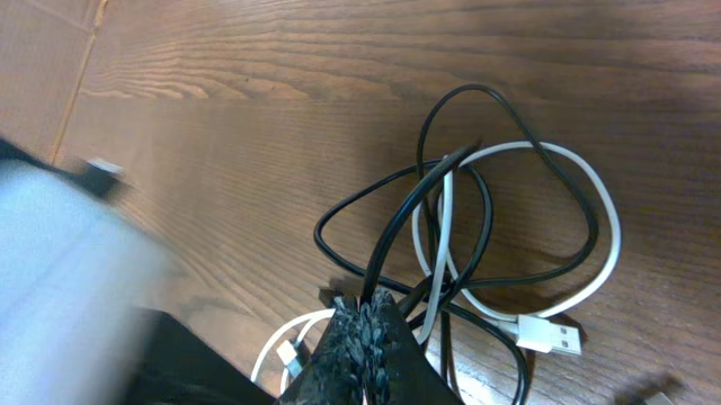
From the camera, how far is the surface at (363, 133)? Measure in mm. A rough figure will do. Tell me briefly. Looks like 257 millimetres.
How far is the surface at (484, 296) to the surface at (363, 133)? Measure in mm. A rough figure will do. Tell me briefly. approx 134 millimetres
Please report the distance between the lens and the surface at (560, 107). Measure in mm. A rough figure will do. Tell me briefly. 184 millimetres or so.
